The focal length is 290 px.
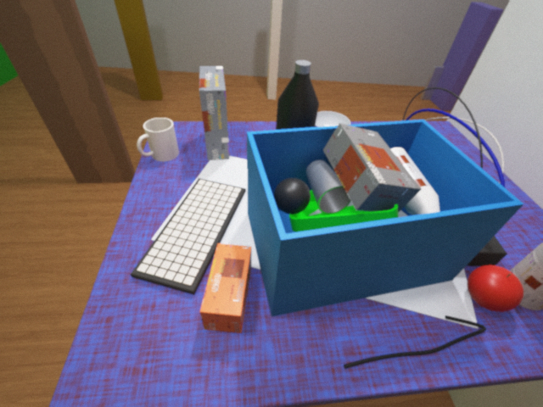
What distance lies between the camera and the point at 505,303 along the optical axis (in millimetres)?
502

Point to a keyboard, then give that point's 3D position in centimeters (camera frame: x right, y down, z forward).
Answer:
[190,237], at (-17.1, 7.3, 61.1)

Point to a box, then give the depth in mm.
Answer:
(214, 112), 735 mm

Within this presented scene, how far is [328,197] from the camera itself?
0.586 metres

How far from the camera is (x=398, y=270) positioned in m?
0.499

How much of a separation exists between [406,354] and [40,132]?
2831mm

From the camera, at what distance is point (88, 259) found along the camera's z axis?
58.39 inches

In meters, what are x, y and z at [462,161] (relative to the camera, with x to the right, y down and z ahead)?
(0.346, -0.076, 0.523)

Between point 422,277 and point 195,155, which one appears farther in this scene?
point 195,155

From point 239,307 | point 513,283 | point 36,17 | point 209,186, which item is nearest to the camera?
point 239,307

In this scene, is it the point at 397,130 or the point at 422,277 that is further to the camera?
the point at 397,130

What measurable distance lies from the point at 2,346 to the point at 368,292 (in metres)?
1.478

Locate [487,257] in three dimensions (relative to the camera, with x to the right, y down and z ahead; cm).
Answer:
(44.4, 11.1, 59.4)

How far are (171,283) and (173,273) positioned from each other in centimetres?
2.0

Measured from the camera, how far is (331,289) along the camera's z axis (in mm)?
494

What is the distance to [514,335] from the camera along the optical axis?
518mm

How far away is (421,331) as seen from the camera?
0.515m

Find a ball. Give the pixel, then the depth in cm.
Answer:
[292,196], 50.2 cm

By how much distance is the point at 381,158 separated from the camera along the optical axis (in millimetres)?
495

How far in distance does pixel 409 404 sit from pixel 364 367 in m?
0.896
